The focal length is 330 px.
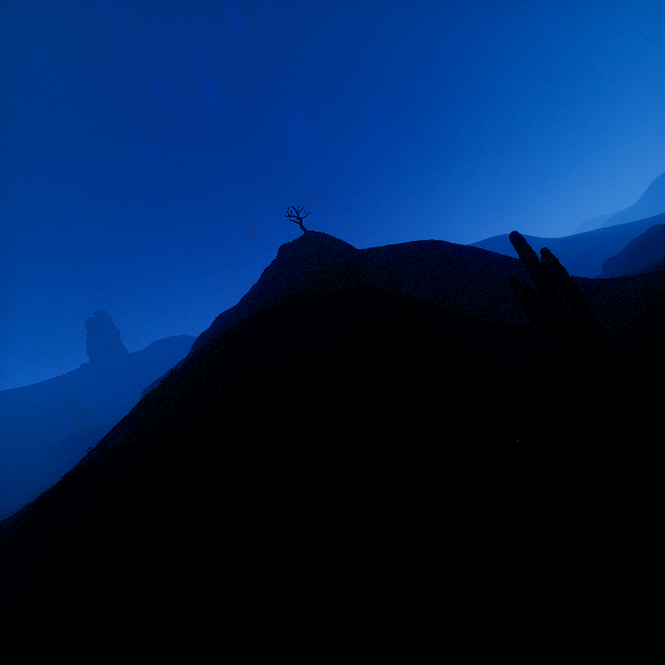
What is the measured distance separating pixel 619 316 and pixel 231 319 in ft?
107

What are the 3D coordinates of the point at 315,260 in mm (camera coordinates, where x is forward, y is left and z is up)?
(32500, 1676, 7059)

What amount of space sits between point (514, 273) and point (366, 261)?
36.3ft

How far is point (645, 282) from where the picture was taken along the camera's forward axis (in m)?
18.8

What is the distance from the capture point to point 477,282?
2580 cm

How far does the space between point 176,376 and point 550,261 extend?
54.2 ft

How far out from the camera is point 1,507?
69.1m

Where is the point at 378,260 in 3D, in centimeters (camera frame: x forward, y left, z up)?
(2592, -360, 563)

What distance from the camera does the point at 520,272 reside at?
81.5 ft

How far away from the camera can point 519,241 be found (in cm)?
996

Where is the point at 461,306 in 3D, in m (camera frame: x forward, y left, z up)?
(18.64, -7.25, 1.49)

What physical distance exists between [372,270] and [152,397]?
15.7 meters

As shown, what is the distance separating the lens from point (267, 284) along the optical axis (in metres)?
36.2

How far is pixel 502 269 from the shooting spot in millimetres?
26359

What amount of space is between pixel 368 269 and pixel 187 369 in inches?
526

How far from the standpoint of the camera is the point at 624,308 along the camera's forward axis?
15484mm

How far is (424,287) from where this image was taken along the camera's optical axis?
83.0ft
